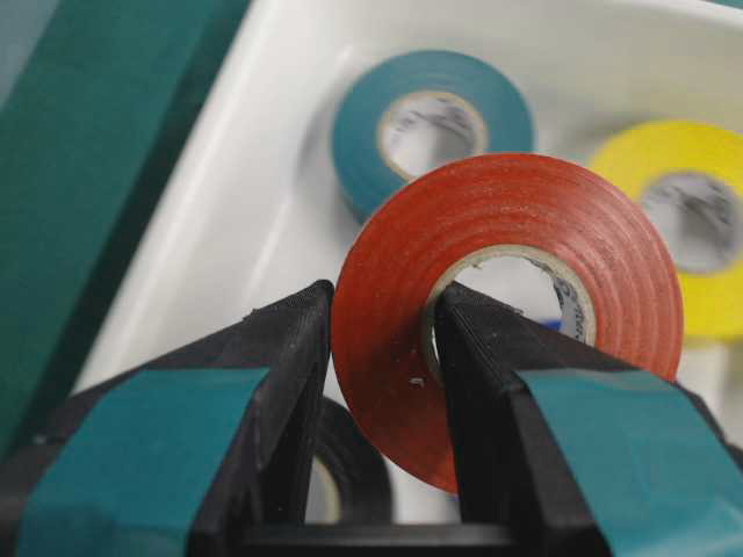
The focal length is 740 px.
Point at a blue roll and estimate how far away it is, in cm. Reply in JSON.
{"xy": [473, 101], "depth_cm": 25.4}
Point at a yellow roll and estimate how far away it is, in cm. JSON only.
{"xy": [679, 168], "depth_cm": 24.0}
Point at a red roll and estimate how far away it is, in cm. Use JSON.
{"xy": [538, 202], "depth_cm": 14.1}
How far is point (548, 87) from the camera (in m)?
0.271
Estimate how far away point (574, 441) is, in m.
0.079
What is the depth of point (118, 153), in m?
0.281
